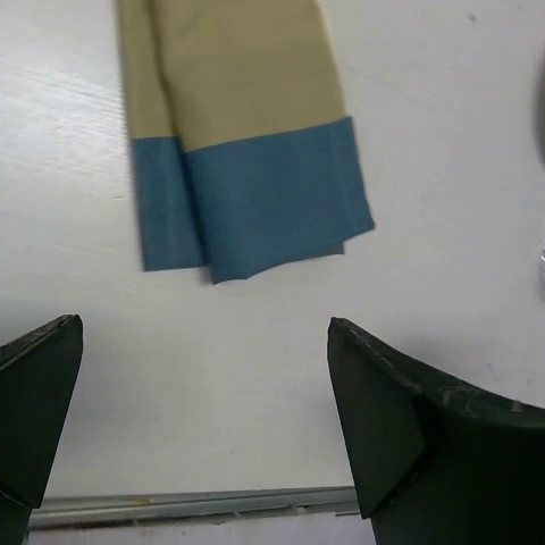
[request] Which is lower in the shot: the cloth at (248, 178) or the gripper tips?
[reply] the gripper tips
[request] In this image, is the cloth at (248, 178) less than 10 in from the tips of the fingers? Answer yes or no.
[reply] yes
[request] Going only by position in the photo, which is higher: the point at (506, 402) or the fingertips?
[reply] the fingertips
